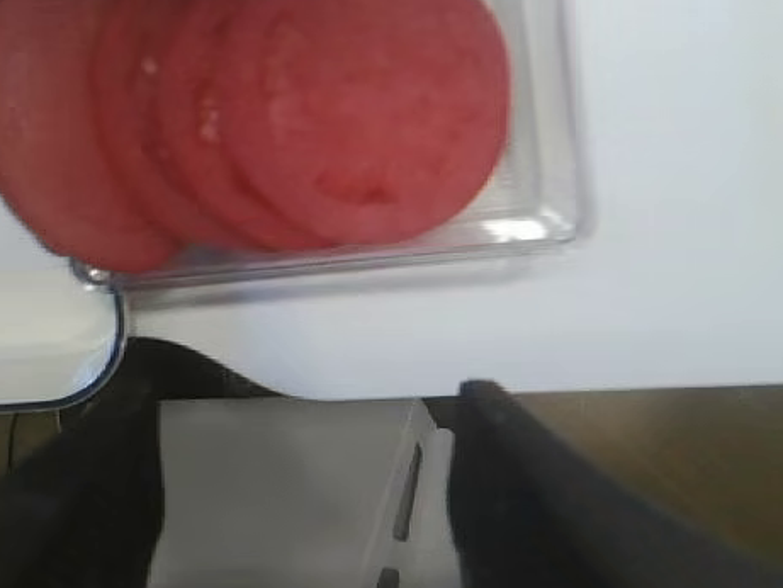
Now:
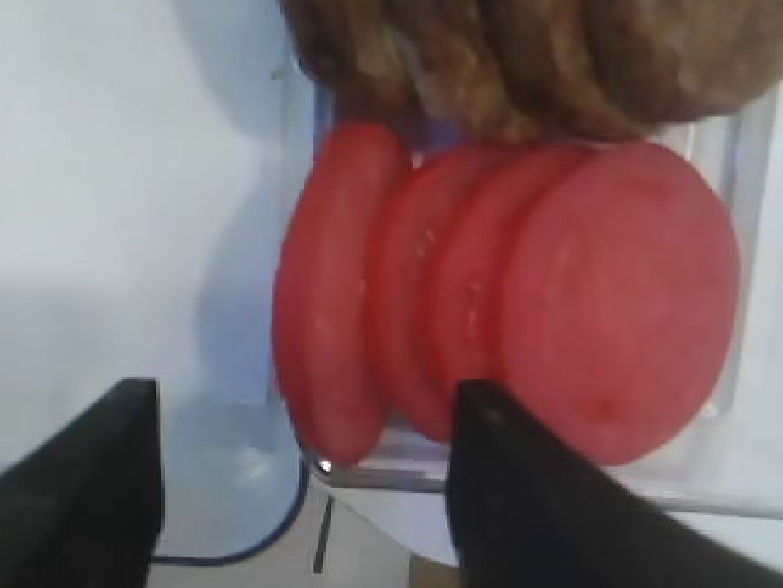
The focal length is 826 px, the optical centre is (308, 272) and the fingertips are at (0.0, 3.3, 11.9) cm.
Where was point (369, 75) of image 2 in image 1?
out of view
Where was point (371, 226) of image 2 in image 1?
[91, 49]
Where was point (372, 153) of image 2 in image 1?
out of view
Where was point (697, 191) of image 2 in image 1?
out of view
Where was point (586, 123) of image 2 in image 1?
out of view
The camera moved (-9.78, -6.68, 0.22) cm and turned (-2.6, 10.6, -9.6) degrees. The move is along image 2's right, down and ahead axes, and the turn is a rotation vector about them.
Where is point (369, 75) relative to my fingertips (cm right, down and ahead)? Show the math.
Match in image 1: out of view, so can't triangulate
Depth by eye ≈ 17.6 cm
Right of the camera = (x - centre x) · depth / focal length = (369 - 308) · 17.6 / 826 = 1.3 cm
Down from the camera = (y - centre y) · depth / focal length = (75 - 272) · 17.6 / 826 = -4.2 cm
Offset = (right, down, depth) - fingertips = (1.3, -4.2, 17.6) - (0.0, 3.3, 11.9) = (1.3, -7.5, 5.7) cm
Between the fingers? no
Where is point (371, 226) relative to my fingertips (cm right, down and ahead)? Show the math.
Match in image 1: (91, 49)
Lens distortion: small
Without the rotation = (91, 49) rotated by (2.6, -10.6, 9.6) degrees = (-38, -57)
Parallax in x = -38 - 371 = -409 px
Pixels from centre = -38 - 308 = -346 px
Depth = (focal length · move right - pixels from centre · move ahead) / parallax = (826 · (-9.78) - (-346) · 0.22) / (-409) = (-8078.28 - (-76.12)) / (-409) = -8002.16 / (-409) = 19.6 cm
Right of the camera = (x - centre x) · depth / focal length = (371 - 308) · 19.6 / 826 = 1.5 cm
Down from the camera = (y - centre y) · depth / focal length = (226 - 272) · 19.6 / 826 = -1.1 cm
Offset = (right, down, depth) - fingertips = (1.5, -1.1, 19.6) - (0.0, 3.3, 11.9) = (1.5, -4.4, 7.7) cm
Between the fingers? no
